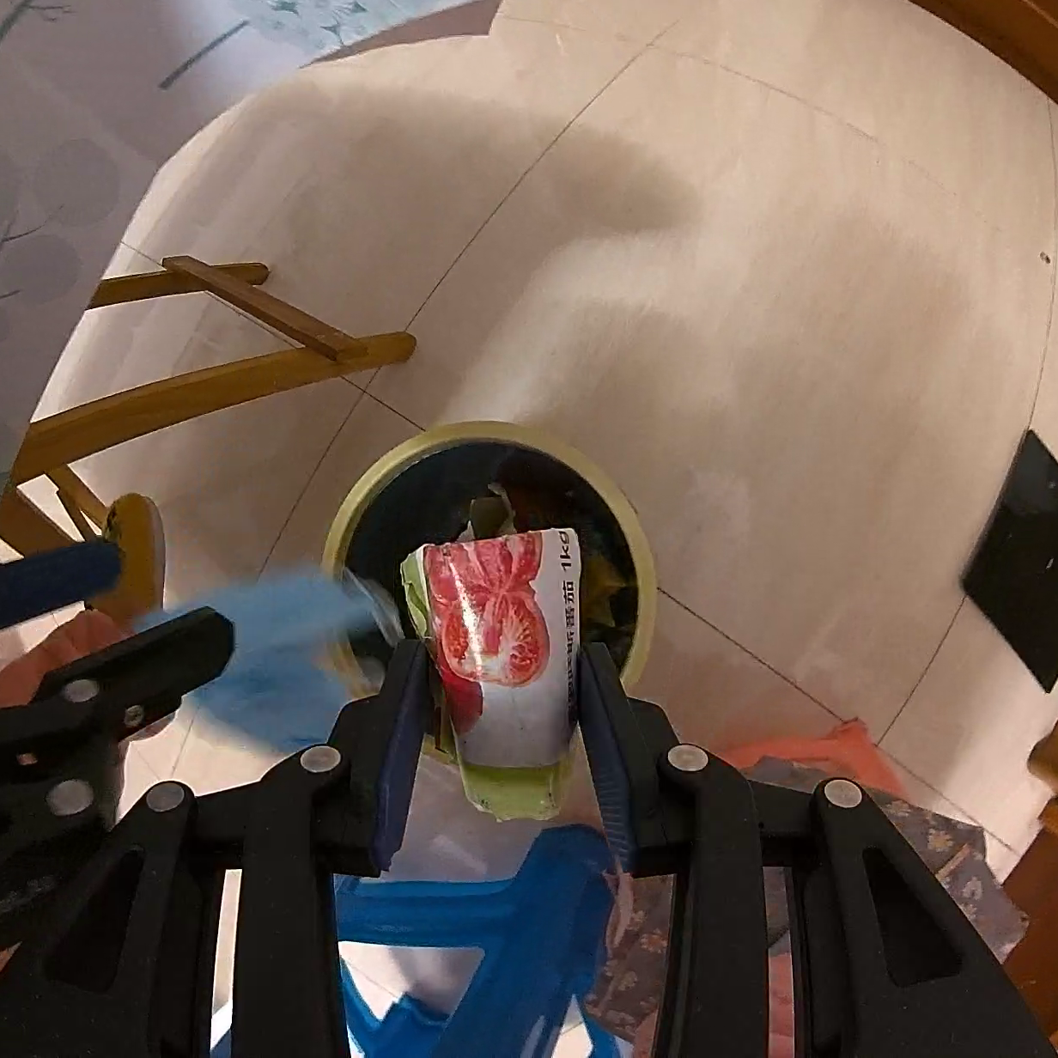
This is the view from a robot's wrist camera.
- the tomato-print package breadth: 30mm
- the tomato-print package camera depth: 101mm
